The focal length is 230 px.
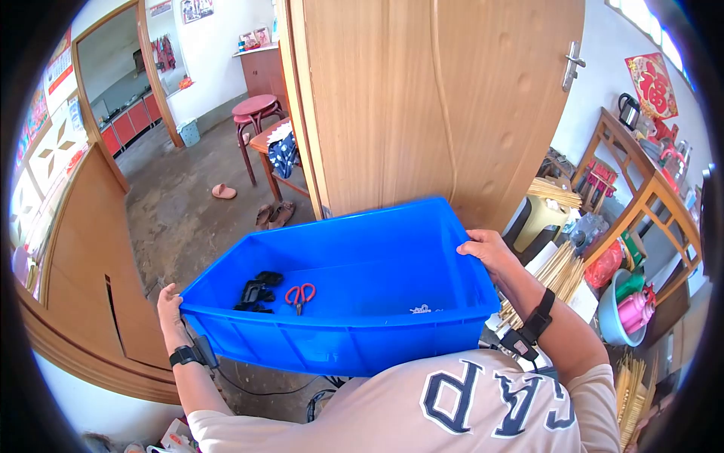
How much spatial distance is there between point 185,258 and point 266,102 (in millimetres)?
974

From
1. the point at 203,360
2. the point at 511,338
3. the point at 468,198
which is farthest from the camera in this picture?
the point at 468,198

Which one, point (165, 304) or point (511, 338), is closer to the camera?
point (511, 338)

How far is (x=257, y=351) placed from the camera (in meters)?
0.383

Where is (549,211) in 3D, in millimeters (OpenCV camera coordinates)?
(883, -58, 840)

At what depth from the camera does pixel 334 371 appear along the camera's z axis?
0.363 meters

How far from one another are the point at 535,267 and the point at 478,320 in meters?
0.692

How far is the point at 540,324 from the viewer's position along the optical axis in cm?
23.8

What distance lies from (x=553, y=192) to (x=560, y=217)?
128mm

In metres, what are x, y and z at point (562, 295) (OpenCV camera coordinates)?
(0.728, 0.262, 0.581)

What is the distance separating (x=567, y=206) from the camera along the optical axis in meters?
0.824

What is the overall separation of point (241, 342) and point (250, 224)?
2.820ft

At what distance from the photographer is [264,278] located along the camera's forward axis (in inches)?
27.57

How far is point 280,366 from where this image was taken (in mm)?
392

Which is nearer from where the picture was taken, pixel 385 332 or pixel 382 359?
pixel 385 332

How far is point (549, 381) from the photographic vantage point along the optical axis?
16.3 cm

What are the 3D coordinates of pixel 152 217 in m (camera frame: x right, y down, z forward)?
(-1.535, -0.046, 1.152)

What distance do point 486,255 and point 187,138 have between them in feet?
8.382

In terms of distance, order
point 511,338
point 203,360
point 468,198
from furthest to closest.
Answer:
point 468,198 → point 203,360 → point 511,338

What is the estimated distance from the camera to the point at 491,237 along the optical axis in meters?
0.343

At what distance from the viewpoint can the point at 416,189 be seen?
648 millimetres

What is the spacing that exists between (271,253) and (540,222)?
1.170 metres
